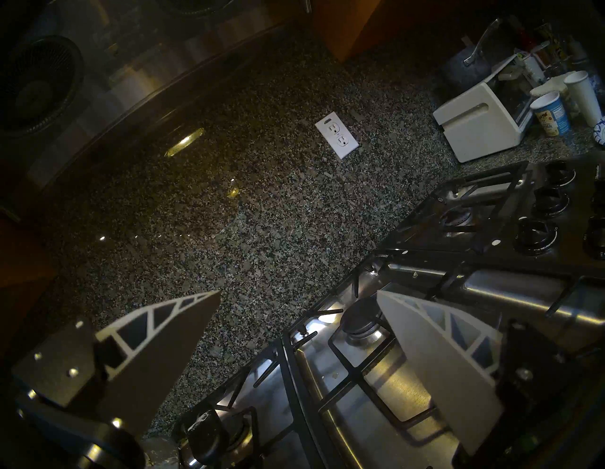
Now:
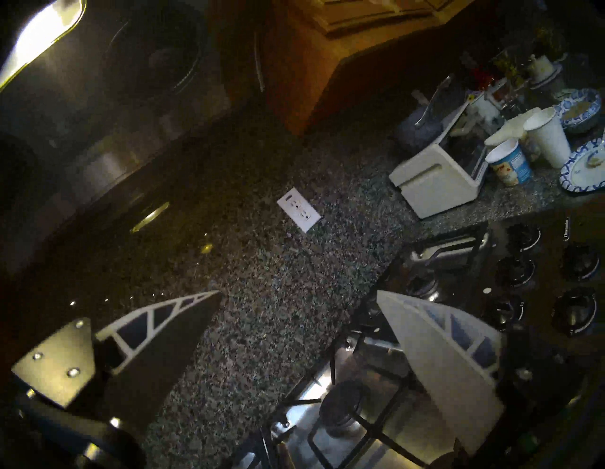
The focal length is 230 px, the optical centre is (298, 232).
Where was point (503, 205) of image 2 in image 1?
[544, 152]
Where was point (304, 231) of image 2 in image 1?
[340, 157]
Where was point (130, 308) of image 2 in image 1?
[167, 214]
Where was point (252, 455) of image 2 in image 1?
[269, 362]
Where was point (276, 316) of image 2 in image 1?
[305, 236]
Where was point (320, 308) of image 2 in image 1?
[348, 234]
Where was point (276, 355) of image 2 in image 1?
[302, 272]
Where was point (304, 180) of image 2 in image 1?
[345, 106]
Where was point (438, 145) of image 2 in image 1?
[487, 84]
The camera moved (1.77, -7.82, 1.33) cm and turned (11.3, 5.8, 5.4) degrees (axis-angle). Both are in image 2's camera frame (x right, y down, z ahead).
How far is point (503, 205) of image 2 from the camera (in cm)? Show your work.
In image 1: (544, 152)
Lens distortion: too large to triangulate
Depth ≈ 44.0 cm
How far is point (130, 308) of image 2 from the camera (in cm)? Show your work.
In image 1: (167, 214)
Lens distortion: too large to triangulate
Depth ≈ 44.4 cm
